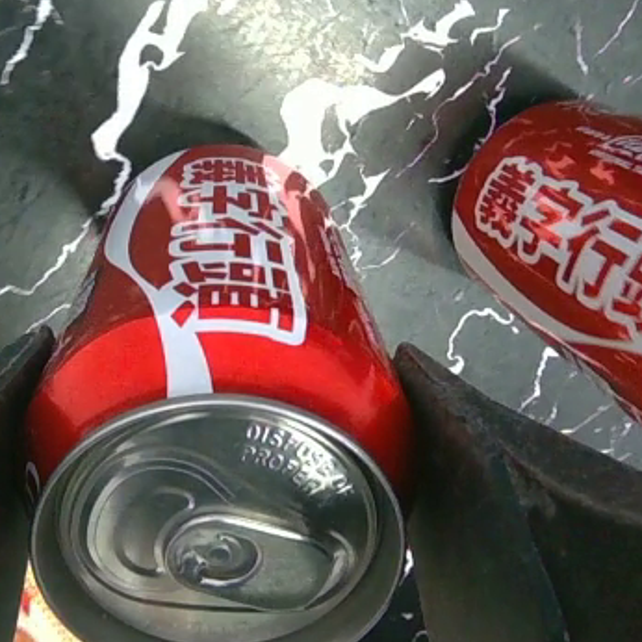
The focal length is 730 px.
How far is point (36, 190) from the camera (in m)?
0.20
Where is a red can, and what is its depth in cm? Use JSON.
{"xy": [219, 446], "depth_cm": 9.9}
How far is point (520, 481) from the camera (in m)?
0.08
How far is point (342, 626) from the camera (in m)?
0.11
